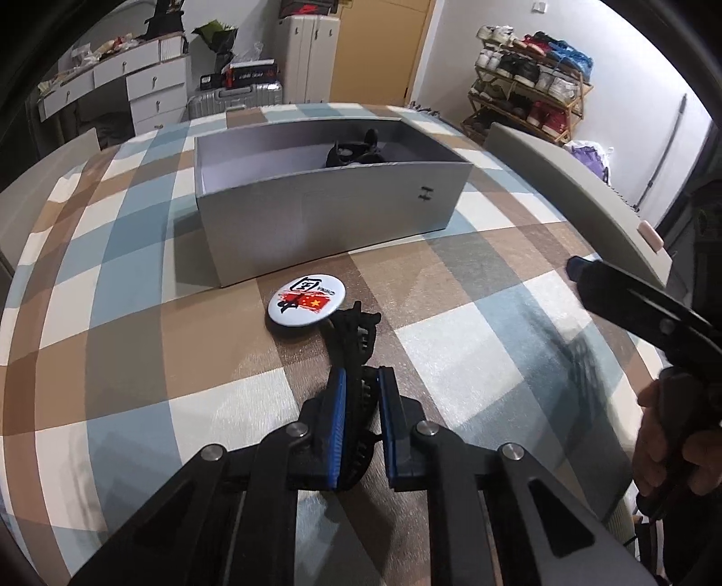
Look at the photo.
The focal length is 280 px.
* **depth of the point at 530,110:** 38.2 inches
* **estimated depth of the point at 497,421:** 5.1 inches
* **the point at 322,149 vs the point at 533,411 closest:** the point at 533,411
